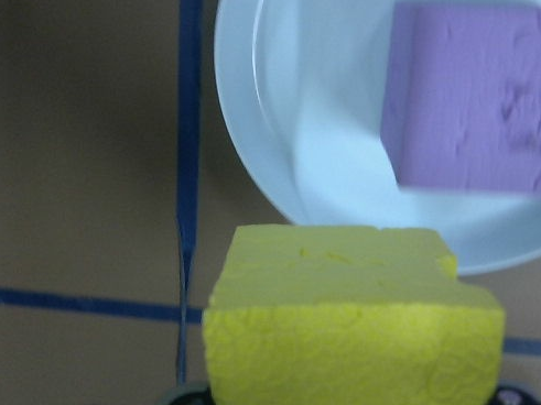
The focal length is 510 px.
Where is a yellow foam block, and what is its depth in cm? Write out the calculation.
Position in the image: (353, 332)
Endpoints: (203, 327), (504, 327)
Size in the image = 504 − 203 = 301 px
Actual size ≈ 6.2 cm
Depth = focal length × actual size / size in the image = 510 × 6.2 / 301 = 10.5 cm
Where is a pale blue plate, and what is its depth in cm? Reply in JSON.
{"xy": [272, 100], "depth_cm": 23.1}
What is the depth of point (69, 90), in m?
0.237
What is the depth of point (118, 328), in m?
0.274
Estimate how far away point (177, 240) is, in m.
0.256
